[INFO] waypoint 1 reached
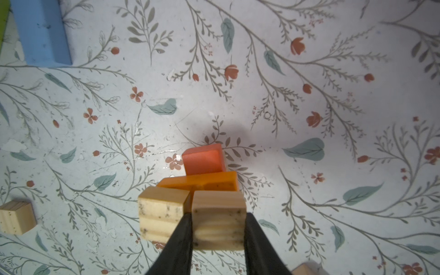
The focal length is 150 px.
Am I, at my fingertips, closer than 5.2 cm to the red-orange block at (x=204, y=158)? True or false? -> true
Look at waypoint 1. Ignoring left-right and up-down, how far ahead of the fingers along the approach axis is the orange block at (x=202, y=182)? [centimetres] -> approx. 1.8 cm
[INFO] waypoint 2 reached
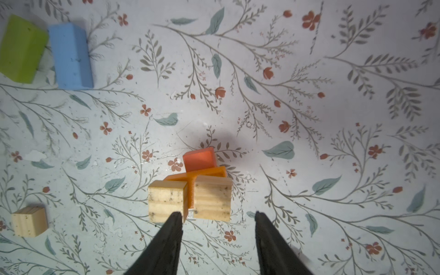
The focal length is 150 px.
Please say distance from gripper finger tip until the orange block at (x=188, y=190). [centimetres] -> approx. 4.7 cm
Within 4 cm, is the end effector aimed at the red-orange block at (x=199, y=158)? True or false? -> true
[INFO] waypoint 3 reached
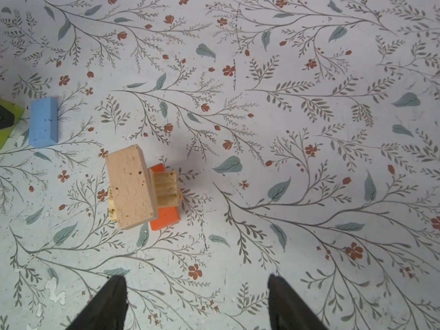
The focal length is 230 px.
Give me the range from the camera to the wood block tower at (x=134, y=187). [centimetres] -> approx. 18.1 cm
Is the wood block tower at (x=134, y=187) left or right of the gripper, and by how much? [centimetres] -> left by 4.8 cm
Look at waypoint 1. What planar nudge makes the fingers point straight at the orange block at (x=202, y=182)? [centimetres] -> left by 1.0 cm, up by 1.3 cm
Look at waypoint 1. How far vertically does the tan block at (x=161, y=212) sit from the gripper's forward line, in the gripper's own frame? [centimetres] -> up by 0.7 cm
